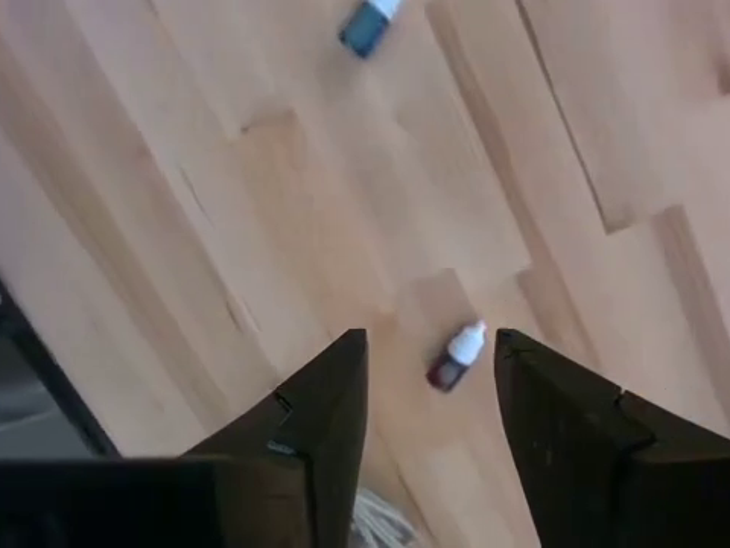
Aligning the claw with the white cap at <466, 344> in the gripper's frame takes 0.032 metres to the right and 0.089 metres down.
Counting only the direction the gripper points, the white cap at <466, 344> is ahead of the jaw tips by 0.164 metres.
